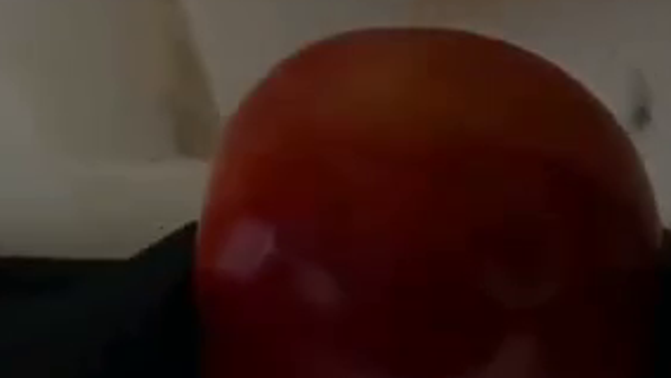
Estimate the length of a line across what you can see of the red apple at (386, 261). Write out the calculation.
True size ≈ 5.1 cm
Edge pixels: (196, 247), (653, 282)
Apparent size = √((653 − 196)² + (282 − 247)²) = 458 px
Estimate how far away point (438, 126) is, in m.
0.078
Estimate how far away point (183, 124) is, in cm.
18.4
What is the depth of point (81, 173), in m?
0.200
